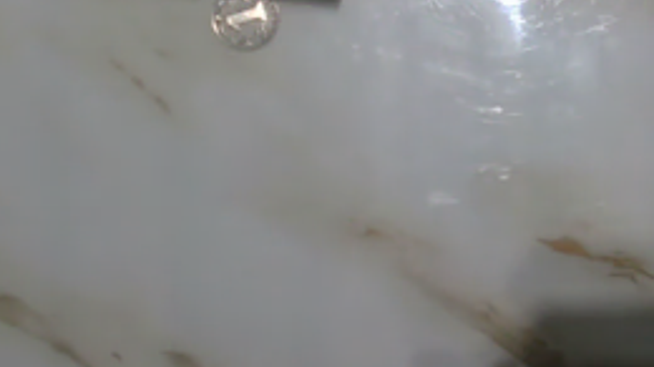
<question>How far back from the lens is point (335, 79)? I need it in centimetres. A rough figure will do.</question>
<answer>43 centimetres.</answer>
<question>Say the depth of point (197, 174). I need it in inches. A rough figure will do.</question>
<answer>17 inches.</answer>
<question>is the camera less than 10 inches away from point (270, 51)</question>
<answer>No.</answer>
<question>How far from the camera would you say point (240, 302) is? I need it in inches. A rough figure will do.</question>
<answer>17 inches.</answer>
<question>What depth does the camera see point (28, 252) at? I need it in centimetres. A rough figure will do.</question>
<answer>46 centimetres.</answer>
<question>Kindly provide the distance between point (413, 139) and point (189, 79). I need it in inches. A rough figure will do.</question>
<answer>3 inches.</answer>
